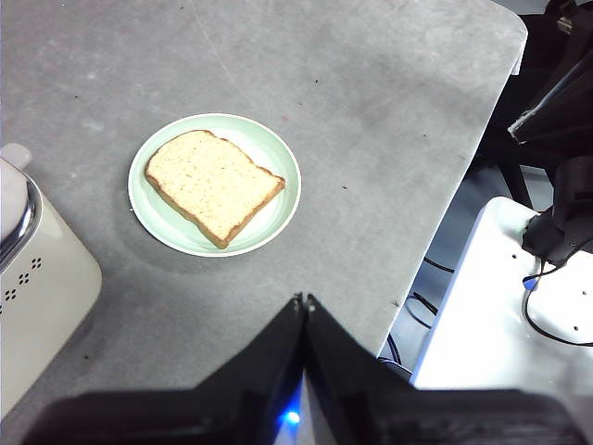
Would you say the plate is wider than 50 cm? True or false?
false

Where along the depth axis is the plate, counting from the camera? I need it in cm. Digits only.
54.9

